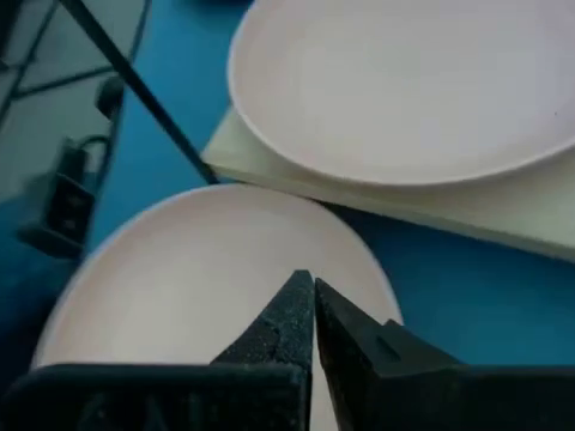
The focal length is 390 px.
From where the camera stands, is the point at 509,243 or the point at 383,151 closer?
the point at 509,243

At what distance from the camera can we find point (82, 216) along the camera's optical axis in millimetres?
263

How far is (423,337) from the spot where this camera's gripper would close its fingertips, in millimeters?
106

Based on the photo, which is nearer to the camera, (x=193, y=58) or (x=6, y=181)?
(x=193, y=58)

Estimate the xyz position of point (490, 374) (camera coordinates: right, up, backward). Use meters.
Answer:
(0.019, -0.015, -0.036)

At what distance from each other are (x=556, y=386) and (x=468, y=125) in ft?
0.574

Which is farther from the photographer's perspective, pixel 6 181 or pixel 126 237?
pixel 6 181

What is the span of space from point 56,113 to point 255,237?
6.828 feet

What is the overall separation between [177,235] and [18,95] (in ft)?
7.952

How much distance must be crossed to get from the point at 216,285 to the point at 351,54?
0.158 meters

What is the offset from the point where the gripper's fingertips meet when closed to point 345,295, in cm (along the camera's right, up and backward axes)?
(2.4, -2.1, -9.0)

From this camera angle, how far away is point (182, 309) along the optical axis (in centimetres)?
22.5

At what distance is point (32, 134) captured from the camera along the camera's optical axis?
6.091 feet

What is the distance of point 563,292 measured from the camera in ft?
0.595

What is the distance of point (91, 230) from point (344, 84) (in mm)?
197

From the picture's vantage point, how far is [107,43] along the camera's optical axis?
154 mm

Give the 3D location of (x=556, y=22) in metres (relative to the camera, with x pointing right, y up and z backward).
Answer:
(0.137, 0.099, -0.204)

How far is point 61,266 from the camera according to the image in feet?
0.904

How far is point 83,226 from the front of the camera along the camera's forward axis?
0.262m

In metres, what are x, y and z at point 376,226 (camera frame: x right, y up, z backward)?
(0.050, -0.006, -0.221)

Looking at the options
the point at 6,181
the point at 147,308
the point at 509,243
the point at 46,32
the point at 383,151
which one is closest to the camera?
the point at 509,243

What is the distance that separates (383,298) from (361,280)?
1.6cm

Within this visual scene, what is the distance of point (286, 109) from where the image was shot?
22.7 cm

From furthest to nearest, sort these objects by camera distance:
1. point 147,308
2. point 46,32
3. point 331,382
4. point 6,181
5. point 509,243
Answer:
1. point 46,32
2. point 6,181
3. point 147,308
4. point 509,243
5. point 331,382

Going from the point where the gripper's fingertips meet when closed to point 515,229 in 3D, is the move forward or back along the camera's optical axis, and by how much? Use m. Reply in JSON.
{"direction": "forward", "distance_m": 0.051}

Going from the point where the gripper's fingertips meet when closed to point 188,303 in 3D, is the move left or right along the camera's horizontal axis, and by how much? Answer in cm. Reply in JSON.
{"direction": "left", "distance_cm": 6.4}

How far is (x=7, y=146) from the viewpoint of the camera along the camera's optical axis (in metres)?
1.867
